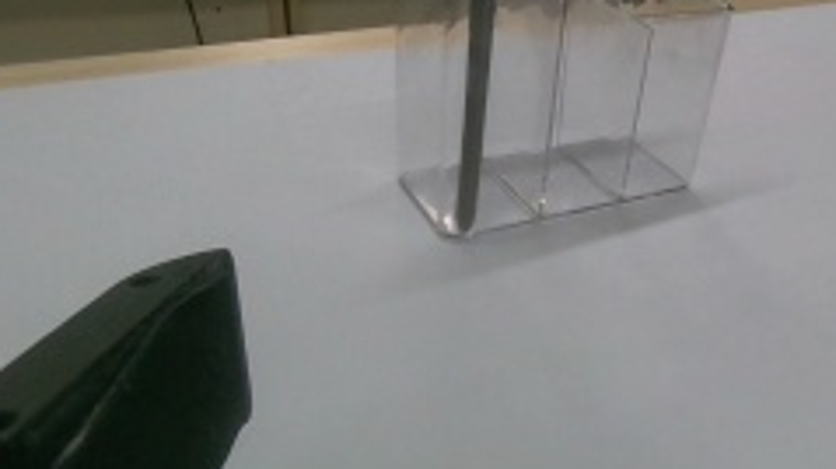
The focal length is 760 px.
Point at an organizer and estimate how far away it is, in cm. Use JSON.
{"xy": [603, 33], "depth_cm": 28.2}
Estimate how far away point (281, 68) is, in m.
0.433
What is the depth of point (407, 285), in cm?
27.5
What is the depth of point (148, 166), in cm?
33.1
